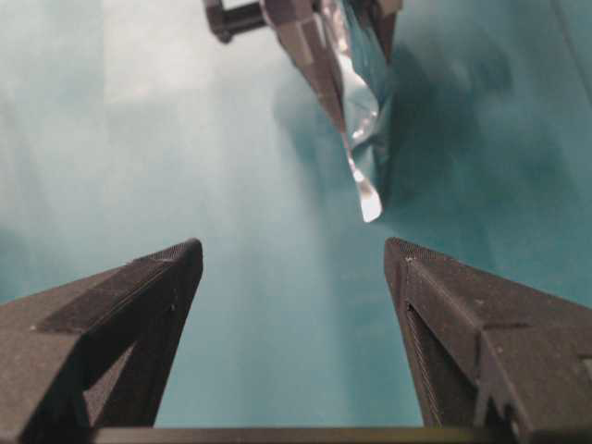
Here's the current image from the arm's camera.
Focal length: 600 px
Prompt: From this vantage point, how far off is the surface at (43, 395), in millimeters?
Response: 80

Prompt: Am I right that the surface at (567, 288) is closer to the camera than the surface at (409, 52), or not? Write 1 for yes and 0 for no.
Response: 1

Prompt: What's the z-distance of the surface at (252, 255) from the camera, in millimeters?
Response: 406

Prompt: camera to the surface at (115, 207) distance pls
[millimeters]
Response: 443

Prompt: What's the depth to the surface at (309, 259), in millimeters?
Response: 396

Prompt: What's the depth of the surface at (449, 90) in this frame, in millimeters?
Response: 408

